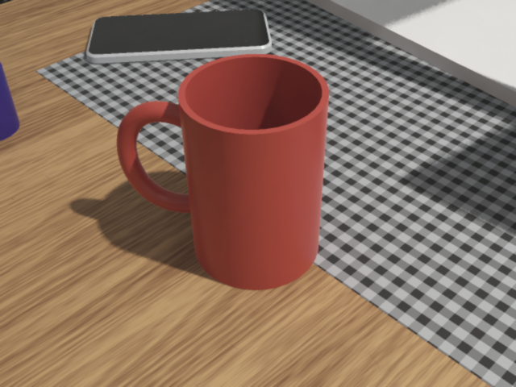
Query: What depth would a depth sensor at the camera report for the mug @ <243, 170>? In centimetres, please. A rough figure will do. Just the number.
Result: 27
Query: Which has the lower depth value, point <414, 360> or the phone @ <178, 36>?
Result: point <414, 360>
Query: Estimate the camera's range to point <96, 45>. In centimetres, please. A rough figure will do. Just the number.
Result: 50
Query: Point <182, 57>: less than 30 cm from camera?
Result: No.
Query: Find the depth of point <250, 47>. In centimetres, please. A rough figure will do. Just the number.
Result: 49
